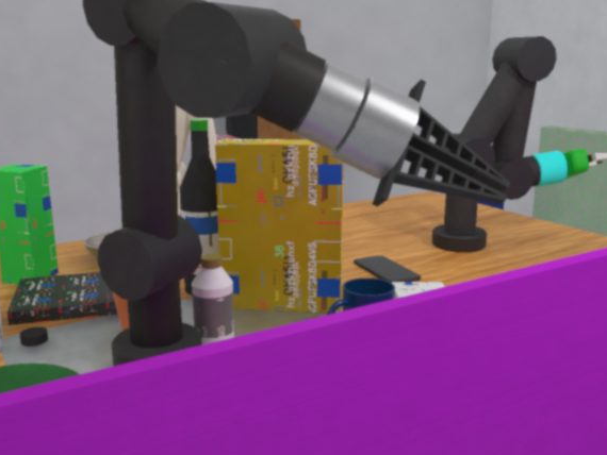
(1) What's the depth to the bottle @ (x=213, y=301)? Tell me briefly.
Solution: 90 cm from the camera.
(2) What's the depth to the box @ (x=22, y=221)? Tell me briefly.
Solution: 114 cm from the camera.
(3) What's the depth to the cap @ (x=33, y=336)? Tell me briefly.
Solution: 92 cm from the camera.
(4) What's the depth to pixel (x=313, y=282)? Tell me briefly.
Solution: 103 cm from the camera.
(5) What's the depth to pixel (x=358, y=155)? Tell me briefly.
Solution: 57 cm from the camera.
